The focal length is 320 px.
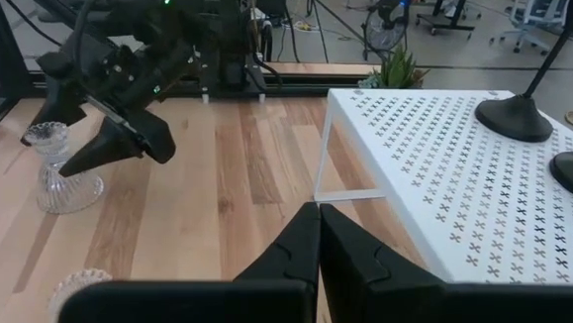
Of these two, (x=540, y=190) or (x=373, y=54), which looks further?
(x=373, y=54)

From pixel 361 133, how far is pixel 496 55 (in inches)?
166.95

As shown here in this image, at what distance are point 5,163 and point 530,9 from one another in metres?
4.956

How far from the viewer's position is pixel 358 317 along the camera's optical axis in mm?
63

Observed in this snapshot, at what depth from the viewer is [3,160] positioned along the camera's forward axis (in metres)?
0.425

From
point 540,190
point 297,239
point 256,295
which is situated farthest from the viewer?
point 540,190

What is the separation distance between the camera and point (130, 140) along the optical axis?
362 mm

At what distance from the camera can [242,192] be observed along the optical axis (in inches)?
16.64

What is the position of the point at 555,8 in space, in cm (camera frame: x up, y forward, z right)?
(176.2, 366.6, 310.3)

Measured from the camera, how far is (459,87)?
2.838 metres

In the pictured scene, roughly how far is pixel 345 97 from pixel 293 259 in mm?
276

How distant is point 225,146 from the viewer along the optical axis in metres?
0.497

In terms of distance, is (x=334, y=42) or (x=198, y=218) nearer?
(x=198, y=218)

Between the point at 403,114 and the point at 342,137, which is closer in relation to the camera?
the point at 403,114

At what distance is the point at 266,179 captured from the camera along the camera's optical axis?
44.7 centimetres

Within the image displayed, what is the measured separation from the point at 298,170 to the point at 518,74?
12.247 ft

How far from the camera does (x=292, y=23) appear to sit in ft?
12.484

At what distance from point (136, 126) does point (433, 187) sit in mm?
304

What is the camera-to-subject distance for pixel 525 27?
3871 millimetres

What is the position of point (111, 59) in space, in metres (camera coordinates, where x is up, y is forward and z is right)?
(0.111, 0.351, -0.191)

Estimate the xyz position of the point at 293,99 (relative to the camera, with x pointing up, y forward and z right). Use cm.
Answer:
(12.3, 64.3, 1.4)

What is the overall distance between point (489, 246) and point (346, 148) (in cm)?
34.5

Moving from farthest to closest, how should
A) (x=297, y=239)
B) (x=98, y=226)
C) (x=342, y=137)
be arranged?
(x=342, y=137) → (x=98, y=226) → (x=297, y=239)
